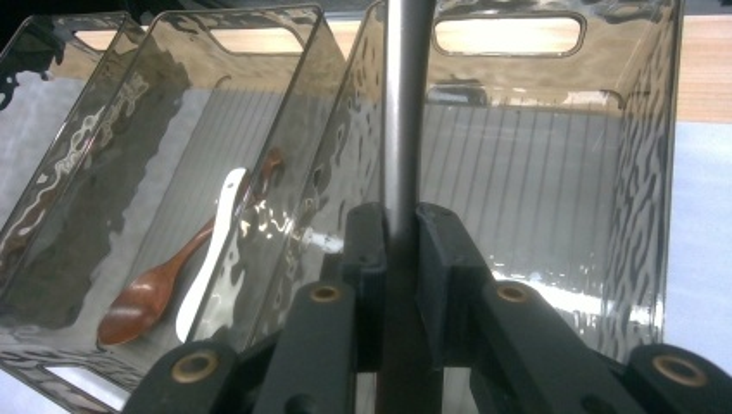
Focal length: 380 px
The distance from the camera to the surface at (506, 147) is 24.5 cm.
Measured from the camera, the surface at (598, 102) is 23.6 cm away.
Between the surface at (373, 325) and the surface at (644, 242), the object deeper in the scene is the surface at (644, 242).
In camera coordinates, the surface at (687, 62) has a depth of 23.2 cm.
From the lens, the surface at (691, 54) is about 23.4 cm away.
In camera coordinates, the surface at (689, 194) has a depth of 20.5 cm.
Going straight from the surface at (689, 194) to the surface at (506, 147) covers 10.0 cm.
